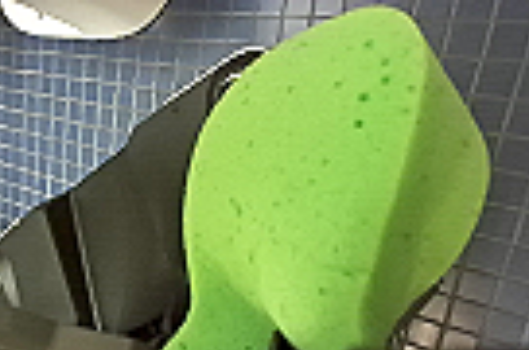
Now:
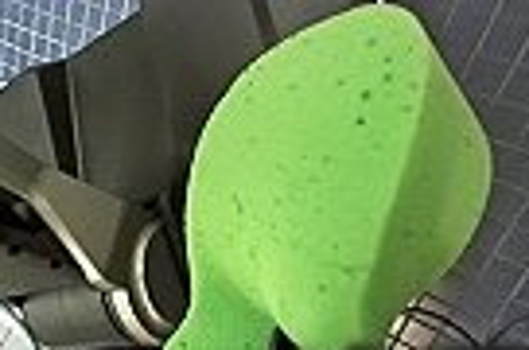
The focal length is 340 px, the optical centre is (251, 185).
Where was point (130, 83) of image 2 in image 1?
[126, 208]
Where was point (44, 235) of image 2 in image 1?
out of view
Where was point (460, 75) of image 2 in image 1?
hidden
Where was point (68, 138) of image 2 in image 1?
[77, 263]
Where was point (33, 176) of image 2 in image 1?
[49, 340]
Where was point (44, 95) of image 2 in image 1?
[52, 229]
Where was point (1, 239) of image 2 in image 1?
out of view
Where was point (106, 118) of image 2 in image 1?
[110, 241]
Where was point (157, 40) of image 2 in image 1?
[144, 176]
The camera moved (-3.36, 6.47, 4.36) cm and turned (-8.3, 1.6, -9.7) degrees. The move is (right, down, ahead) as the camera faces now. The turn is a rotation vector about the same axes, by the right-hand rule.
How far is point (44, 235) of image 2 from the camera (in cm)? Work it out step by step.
Same point in image 1: out of view, so can't triangulate
Depth by eye ≈ 26.5 cm
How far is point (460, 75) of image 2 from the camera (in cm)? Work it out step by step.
Same point in image 1: hidden, so can't triangulate
Depth by eye ≈ 46.7 cm
